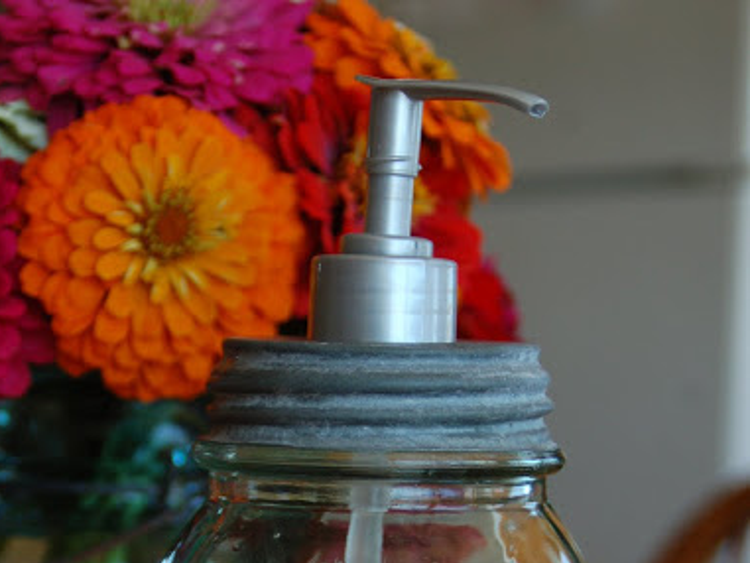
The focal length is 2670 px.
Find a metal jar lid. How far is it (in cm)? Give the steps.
Pixel: (380, 402)
Edge pixels: (211, 398), (550, 406)
Apparent size = √((550 − 211)² + (406 − 398)²) = 339 px
Actual size ≈ 7.1 cm
Distance = focal length × actual size / apparent size = 2670 × 7.1 / 339 = 55.9 cm
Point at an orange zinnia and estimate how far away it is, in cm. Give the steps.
Pixel: (158, 243)
Edge pixels: (138, 97), (178, 396)
Apparent size = √((178 − 138)² + (396 − 97)²) = 302 px
Actual size ≈ 7.2 cm
Distance = focal length × actual size / apparent size = 2670 × 7.2 / 302 = 63.7 cm
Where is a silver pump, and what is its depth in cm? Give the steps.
Pixel: (386, 249)
Edge pixels: (365, 343), (437, 81)
Apparent size = √((437 − 365)² + (343 − 81)²) = 272 px
Actual size ≈ 5.8 cm
Distance = focal length × actual size / apparent size = 2670 × 5.8 / 272 = 56.9 cm
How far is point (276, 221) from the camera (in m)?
0.654
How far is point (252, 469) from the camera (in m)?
0.576
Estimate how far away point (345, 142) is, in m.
0.672
